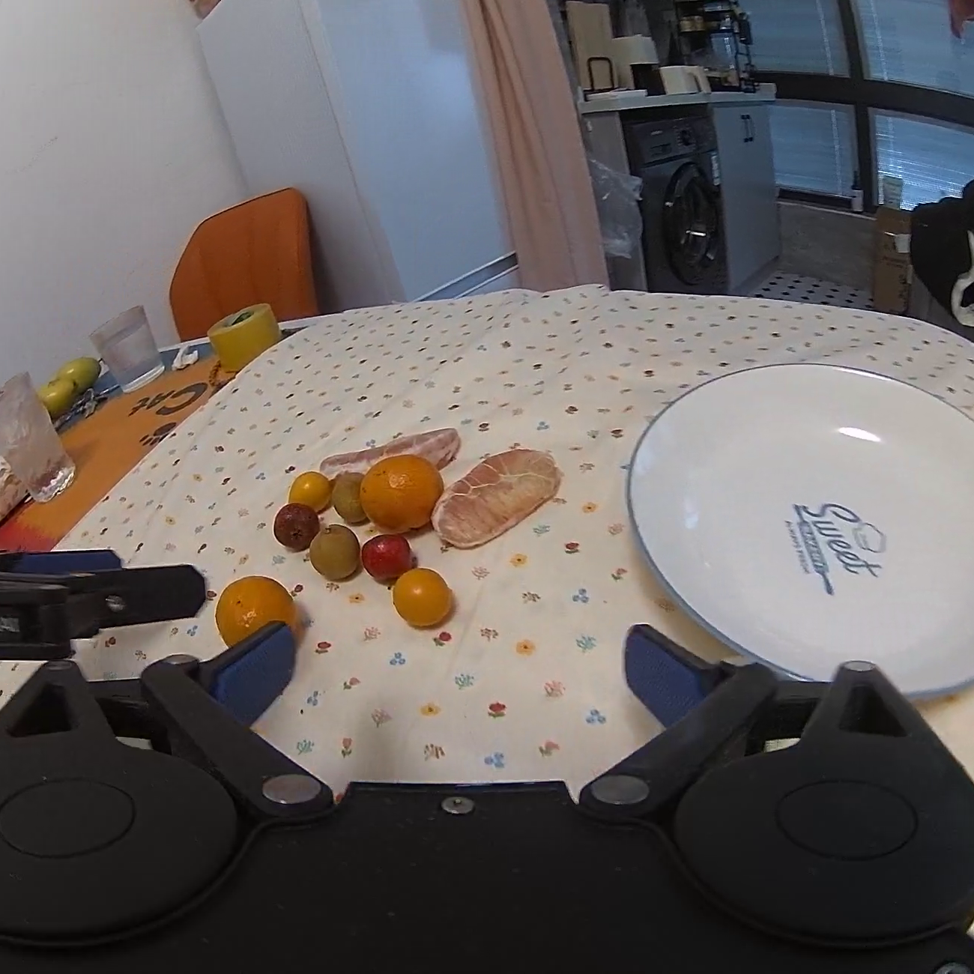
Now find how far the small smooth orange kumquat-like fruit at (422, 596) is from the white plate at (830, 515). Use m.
They're about 0.199 meters apart.

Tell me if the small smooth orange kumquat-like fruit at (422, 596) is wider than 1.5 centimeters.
yes

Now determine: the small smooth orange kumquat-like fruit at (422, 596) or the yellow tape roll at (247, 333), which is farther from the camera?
My answer is the yellow tape roll.

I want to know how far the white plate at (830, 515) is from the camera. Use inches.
Somewhere near 8.9 inches.

